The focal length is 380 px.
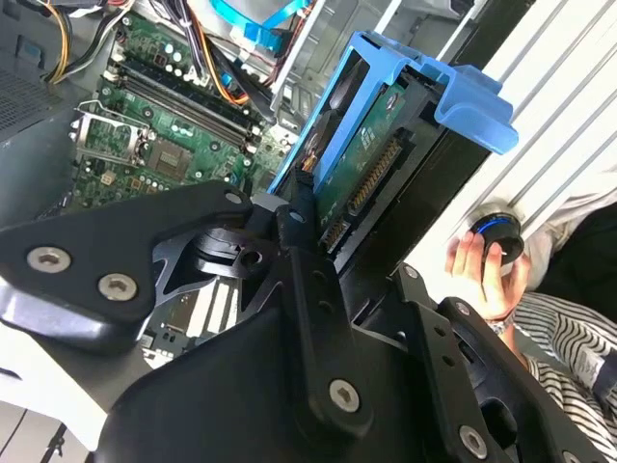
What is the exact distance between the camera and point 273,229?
11.8 centimetres

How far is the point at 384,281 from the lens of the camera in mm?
125

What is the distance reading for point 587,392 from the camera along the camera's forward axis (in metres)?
0.628

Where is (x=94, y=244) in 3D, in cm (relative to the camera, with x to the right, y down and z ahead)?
(-4.0, 0.3, 7.2)

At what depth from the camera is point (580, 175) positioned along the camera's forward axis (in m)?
0.459

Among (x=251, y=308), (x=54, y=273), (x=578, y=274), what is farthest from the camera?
(x=578, y=274)

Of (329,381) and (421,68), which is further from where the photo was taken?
(421,68)

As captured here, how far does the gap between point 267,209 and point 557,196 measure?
0.484 metres

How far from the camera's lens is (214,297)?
18.94 inches

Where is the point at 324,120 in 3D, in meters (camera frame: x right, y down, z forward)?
(0.008, -0.051, 0.177)

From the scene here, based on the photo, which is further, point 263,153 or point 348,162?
point 263,153

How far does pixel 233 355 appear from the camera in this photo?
0.226ft

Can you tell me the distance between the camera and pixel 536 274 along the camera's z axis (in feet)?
2.520

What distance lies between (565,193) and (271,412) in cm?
53.2

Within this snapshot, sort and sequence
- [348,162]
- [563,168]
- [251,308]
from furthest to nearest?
[563,168], [348,162], [251,308]

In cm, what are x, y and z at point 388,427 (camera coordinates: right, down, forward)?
(1.5, 3.6, 6.9)

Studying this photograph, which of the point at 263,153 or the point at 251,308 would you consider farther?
the point at 263,153

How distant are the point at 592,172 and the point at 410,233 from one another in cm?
47.0

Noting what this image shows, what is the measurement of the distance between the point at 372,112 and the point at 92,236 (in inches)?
3.71

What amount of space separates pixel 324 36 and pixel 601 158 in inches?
14.00

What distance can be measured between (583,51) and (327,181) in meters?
0.403

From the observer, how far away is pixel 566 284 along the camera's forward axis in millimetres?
721

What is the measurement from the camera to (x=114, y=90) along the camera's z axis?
0.381 metres
